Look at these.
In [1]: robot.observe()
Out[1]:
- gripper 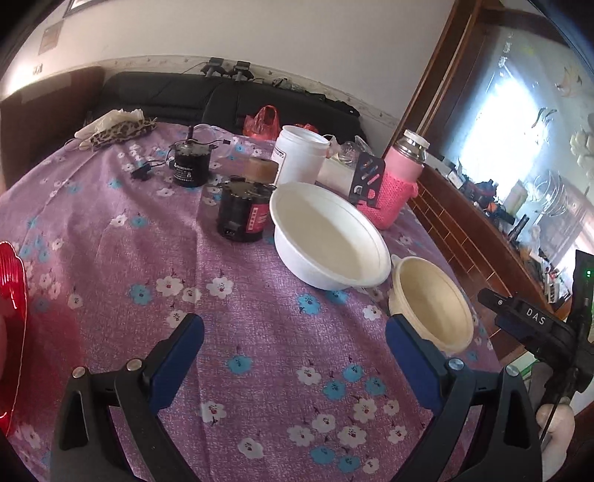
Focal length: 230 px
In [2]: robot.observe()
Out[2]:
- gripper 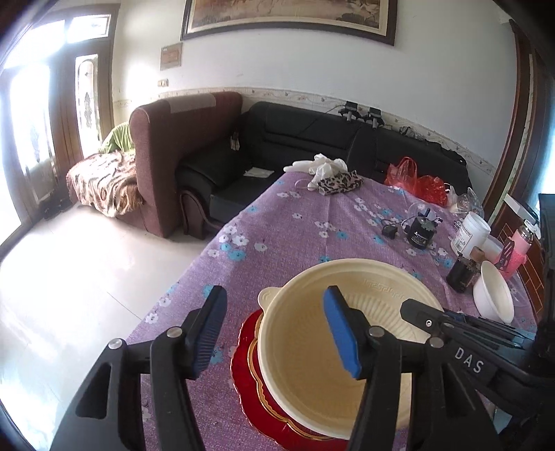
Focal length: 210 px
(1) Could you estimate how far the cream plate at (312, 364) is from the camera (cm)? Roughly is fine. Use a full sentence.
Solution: From the look of it, the cream plate at (312, 364) is 14 centimetres from the camera.
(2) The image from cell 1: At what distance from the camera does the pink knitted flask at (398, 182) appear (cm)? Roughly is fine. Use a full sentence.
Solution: Measured from the camera, the pink knitted flask at (398, 182) is 34 centimetres away.
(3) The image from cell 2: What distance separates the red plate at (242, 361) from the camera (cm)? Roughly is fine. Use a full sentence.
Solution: The camera is separated from the red plate at (242, 361) by 17 centimetres.
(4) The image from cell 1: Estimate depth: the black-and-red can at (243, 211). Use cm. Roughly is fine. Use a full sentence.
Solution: From where the picture was taken, the black-and-red can at (243, 211) is about 23 centimetres away.
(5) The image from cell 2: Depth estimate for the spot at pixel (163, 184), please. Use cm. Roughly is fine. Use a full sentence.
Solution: From the look of it, the spot at pixel (163, 184) is 116 centimetres from the camera.
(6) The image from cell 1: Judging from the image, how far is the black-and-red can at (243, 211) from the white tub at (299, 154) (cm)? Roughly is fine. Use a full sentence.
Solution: The real-world distance between the black-and-red can at (243, 211) and the white tub at (299, 154) is approximately 15 centimetres.
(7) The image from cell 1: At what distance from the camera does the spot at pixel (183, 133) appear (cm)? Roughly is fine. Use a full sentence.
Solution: The z-distance from the camera to the spot at pixel (183, 133) is 45 centimetres.
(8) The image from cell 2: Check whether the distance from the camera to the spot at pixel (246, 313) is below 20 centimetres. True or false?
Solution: false
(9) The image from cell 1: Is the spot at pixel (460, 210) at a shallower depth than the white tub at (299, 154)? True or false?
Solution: false
